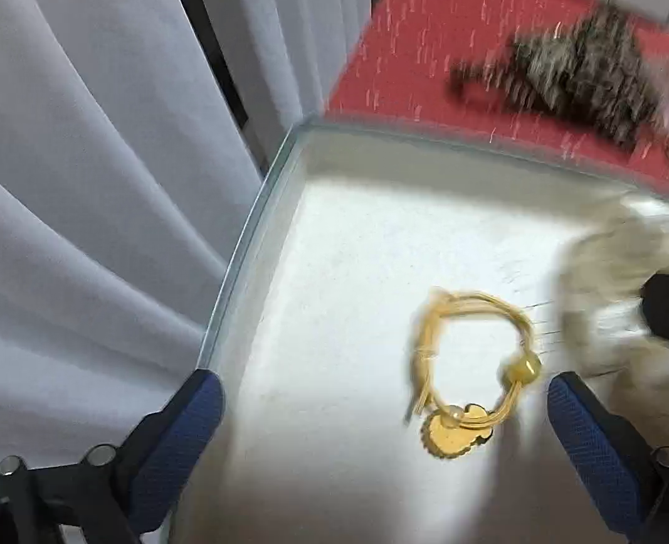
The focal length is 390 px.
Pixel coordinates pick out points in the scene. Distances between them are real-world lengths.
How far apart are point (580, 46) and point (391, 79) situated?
11.5 cm

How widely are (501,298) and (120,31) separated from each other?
0.963ft

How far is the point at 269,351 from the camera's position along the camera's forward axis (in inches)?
5.78

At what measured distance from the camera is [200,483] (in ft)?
0.396

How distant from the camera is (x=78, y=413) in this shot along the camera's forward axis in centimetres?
23.5

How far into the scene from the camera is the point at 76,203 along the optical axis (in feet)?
0.749

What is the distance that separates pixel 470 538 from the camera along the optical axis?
0.108 m

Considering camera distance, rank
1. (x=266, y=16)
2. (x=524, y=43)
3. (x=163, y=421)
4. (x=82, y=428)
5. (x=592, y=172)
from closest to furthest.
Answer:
1. (x=163, y=421)
2. (x=592, y=172)
3. (x=524, y=43)
4. (x=82, y=428)
5. (x=266, y=16)

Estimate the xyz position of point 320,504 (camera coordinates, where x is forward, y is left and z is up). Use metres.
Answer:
(0.121, 0.007, -0.083)

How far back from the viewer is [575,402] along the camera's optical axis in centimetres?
8.2

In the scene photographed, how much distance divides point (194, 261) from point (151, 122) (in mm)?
144

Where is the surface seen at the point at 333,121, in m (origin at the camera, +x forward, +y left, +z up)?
(0.152, 0.002, 0.062)

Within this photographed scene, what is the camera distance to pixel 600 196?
0.445 feet

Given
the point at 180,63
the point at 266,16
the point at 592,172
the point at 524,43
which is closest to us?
the point at 592,172

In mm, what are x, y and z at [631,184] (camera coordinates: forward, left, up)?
(125, -124, 37)

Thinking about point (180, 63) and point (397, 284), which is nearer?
point (397, 284)

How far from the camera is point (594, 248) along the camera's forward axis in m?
0.128

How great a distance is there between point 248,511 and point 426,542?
6.5cm

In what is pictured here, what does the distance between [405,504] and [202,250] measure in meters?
0.318

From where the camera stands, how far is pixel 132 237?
29.0 centimetres

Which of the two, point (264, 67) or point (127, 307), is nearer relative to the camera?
point (127, 307)

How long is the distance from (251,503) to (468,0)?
345 mm

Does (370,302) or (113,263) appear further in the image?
(113,263)
